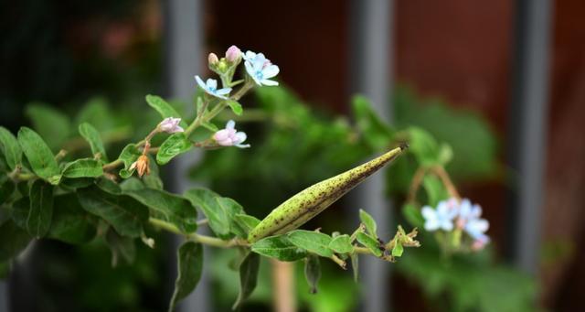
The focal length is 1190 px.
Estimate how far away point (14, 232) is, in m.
0.753
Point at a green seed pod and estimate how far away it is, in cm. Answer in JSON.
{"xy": [317, 199], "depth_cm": 66.5}
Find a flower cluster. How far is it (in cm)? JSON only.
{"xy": [458, 220], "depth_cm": 89.4}
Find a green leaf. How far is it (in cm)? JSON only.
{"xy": [114, 210], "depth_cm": 73.5}
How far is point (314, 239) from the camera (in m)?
0.680
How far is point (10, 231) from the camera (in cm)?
75.3
